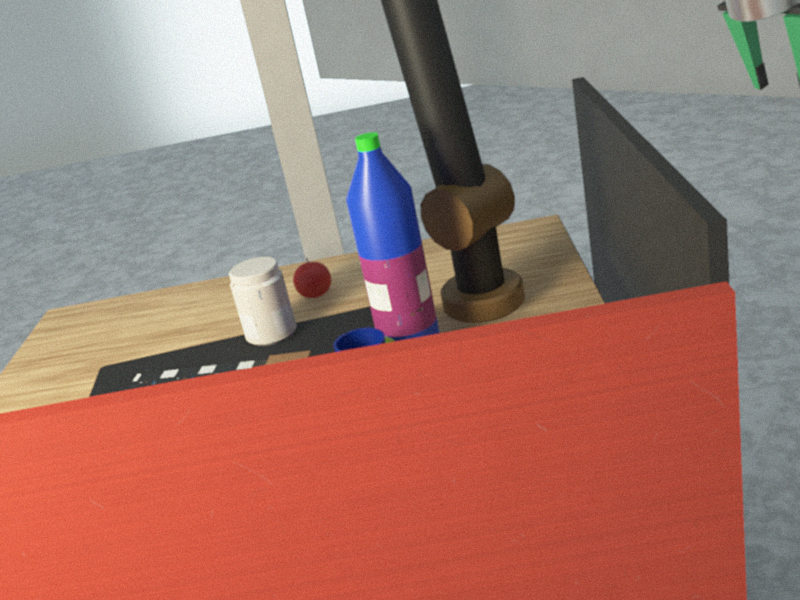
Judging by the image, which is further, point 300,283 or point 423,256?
point 300,283

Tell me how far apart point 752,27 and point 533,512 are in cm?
54.0

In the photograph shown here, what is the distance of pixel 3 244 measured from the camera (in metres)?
4.523

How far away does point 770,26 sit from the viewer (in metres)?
4.174

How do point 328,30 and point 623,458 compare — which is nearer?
point 623,458

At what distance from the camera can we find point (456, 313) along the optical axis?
1339 millimetres

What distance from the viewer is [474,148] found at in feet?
4.164

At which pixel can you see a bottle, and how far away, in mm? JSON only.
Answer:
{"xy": [390, 245], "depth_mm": 1195}

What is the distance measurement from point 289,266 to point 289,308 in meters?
0.285

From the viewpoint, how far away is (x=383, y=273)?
121.4cm

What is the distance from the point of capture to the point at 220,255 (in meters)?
3.794

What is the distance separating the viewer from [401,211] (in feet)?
3.886

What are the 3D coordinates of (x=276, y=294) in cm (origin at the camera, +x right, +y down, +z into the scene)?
(-18.4, -0.8, 136.8)

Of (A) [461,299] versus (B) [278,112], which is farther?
(B) [278,112]

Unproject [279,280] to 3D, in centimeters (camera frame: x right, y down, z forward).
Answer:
(-18.0, -2.9, 137.1)

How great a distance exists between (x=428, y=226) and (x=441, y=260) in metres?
0.255

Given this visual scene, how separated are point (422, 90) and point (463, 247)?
22.3 centimetres

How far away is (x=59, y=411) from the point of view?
0.772m
